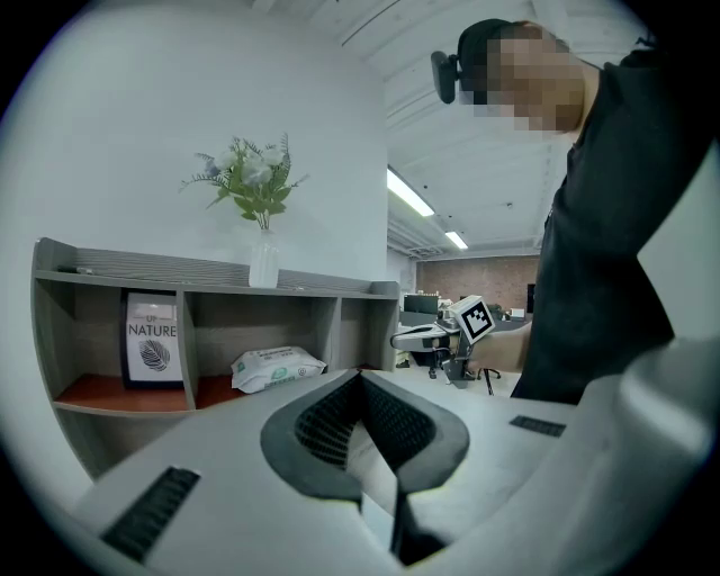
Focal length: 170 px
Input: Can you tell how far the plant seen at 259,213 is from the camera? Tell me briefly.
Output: I'd estimate 31.1 centimetres.
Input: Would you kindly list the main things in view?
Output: Shelf, flowers in a vase, framed print, white packet, person, gripper
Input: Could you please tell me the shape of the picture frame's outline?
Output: Rectangular
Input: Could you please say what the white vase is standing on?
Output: The top of the shelf unit
